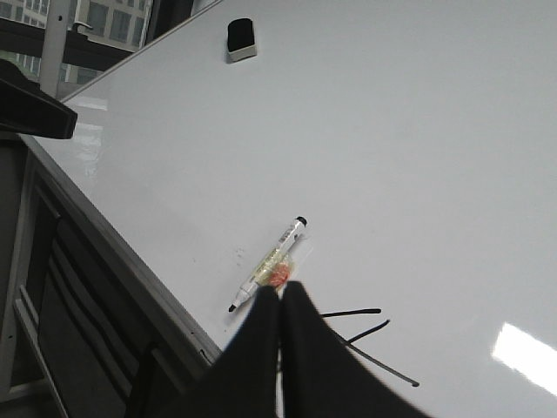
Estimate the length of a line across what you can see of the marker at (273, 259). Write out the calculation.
Real size ~ 12.2 cm
Edges: (235, 308), (305, 220)
Size in pixels = sqrt((305 - 235)**2 + (308 - 220)**2) = 112 px
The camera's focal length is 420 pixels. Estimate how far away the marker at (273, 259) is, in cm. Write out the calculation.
Depth = focal length * real size / size in pixels = 420 * 12.2 / 112 = 45.8 cm
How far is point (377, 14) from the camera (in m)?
0.77
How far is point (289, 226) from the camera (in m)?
0.51
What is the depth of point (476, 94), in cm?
55.7
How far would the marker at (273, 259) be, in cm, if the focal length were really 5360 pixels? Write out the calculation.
Depth = focal length * real size / size in pixels = 5360 * 12.2 / 112 = 583.9 cm
